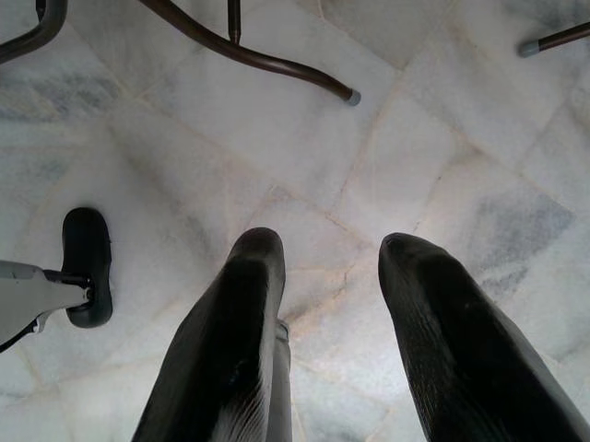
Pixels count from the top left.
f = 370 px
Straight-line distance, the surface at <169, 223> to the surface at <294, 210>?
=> 213 mm
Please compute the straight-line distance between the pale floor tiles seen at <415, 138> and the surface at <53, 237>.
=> 639 mm
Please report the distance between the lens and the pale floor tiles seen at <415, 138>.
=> 657 mm
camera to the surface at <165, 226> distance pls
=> 631 mm
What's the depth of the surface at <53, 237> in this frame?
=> 619 mm
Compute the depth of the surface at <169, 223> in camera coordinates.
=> 631 mm
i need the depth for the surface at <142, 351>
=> 626 mm
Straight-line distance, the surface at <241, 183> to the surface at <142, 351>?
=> 328 mm
